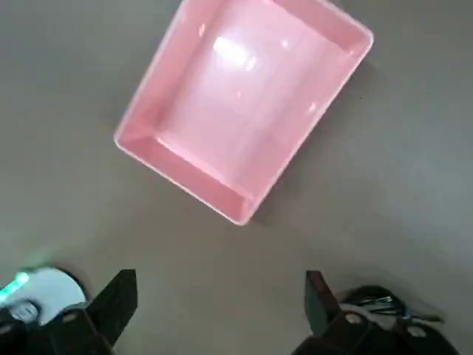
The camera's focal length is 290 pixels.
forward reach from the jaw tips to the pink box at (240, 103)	36.0 cm
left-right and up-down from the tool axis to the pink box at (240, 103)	0.7 cm to the right and 14.0 cm up
